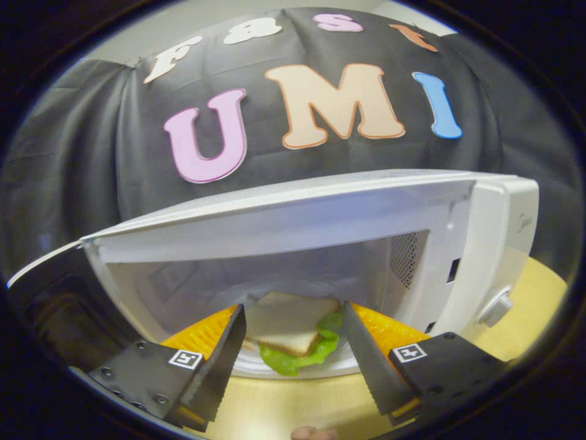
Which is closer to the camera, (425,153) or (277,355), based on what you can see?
(277,355)

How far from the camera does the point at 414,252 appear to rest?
5.01 inches

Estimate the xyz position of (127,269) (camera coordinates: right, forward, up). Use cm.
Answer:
(-17.2, 14.2, -5.7)

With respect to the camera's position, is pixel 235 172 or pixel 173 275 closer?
pixel 173 275

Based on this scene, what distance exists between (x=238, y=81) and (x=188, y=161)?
0.330 meters

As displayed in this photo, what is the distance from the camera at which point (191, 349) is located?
2.71 inches

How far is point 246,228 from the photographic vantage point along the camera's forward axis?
0.101 m

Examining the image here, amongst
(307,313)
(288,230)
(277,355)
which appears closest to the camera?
(288,230)

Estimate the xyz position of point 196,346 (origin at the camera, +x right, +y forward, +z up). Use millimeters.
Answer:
(-52, 74, -77)

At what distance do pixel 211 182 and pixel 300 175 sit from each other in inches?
10.18

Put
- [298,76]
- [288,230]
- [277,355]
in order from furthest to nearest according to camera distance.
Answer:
[298,76], [277,355], [288,230]

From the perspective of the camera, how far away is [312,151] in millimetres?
493

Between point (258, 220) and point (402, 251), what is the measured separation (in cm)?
13.3

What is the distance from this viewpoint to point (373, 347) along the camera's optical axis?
0.238 feet

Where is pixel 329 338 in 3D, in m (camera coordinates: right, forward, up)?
(0.041, 0.174, -0.147)

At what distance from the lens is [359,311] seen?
0.395 ft

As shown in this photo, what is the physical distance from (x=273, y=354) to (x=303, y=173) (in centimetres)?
46.6

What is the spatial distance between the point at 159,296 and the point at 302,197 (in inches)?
9.19

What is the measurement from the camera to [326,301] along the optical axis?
0.814ft

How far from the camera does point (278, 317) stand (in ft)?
0.742

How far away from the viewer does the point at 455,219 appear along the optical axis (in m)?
0.097

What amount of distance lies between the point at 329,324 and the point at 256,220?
18.1 cm

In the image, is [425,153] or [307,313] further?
[425,153]
